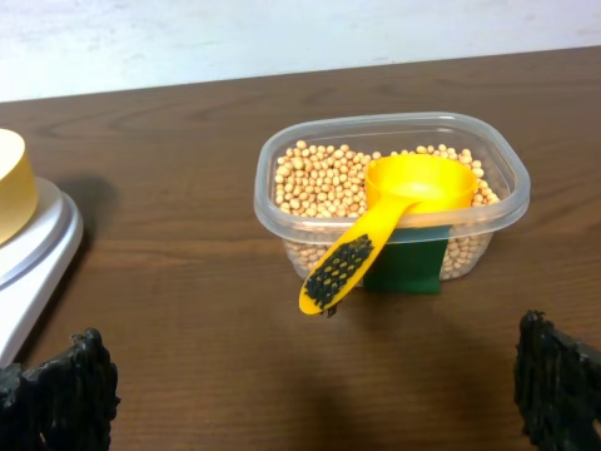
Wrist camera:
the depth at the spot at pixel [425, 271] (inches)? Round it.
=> about 10 inches
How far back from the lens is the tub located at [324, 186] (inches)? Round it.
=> about 11 inches
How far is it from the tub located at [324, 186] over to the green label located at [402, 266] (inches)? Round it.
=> about 3 inches
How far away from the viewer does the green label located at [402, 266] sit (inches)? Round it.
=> about 10 inches
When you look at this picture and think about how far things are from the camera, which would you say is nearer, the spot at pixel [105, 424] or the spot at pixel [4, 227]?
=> the spot at pixel [105, 424]
